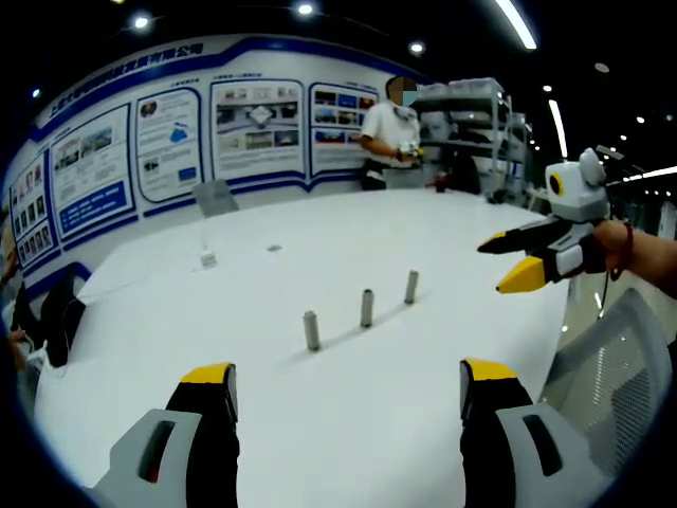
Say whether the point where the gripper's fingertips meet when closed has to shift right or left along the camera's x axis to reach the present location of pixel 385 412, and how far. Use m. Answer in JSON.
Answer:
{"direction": "right", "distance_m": 0.038}

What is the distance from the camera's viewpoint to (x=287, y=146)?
6.696 ft

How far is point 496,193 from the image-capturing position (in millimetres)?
1226

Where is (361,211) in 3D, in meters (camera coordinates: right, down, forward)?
(0.072, -0.198, 0.907)

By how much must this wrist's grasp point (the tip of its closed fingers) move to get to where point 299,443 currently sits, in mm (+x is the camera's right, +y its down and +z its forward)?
(-44, 110, 35)

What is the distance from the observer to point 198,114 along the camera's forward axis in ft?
4.607

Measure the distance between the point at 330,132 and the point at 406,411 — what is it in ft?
8.446

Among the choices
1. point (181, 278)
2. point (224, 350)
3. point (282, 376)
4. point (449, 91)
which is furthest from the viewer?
point (449, 91)

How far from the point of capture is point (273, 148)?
1.975 meters

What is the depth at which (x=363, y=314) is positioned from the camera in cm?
29.1

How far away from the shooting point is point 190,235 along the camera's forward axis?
0.696 meters

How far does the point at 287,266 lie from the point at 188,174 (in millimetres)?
1913

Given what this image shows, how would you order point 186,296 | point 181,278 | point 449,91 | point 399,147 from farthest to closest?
point 449,91 → point 399,147 → point 181,278 → point 186,296

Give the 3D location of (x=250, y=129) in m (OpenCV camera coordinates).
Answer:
(-0.897, -1.242, 1.755)

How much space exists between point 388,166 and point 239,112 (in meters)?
1.493

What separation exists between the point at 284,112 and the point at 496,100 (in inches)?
84.89

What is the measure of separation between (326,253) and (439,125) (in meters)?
2.637

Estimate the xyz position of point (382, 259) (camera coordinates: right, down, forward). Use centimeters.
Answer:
(8.6, 0.1, 49.4)

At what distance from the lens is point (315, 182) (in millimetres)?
2387

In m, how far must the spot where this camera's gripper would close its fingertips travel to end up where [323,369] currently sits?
0.141

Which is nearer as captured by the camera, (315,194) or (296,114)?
(296,114)

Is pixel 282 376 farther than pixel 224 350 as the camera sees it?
No

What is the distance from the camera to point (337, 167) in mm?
2455

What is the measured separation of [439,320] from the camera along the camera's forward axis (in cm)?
30.5

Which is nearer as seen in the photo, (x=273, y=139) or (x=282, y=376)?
(x=282, y=376)

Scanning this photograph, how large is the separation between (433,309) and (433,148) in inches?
127.29

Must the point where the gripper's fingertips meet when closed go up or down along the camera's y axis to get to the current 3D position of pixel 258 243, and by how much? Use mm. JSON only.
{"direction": "up", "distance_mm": 101}
